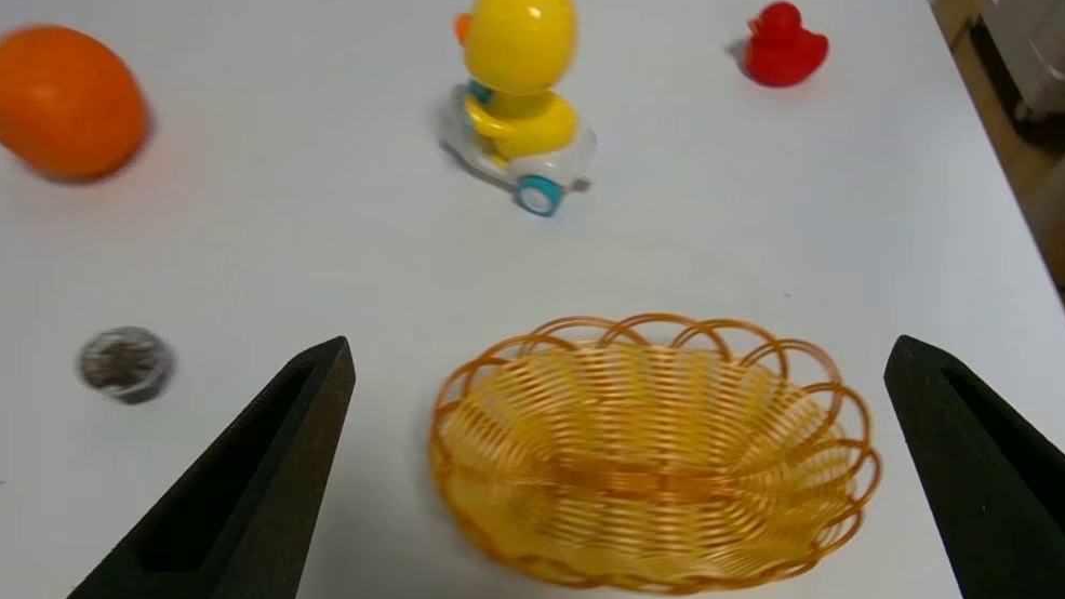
Does the yellow basket stretch wider than 11 inches? Return a boolean.
false
How far into the scene is the yellow basket, counting from the camera?
approximately 12.4 inches
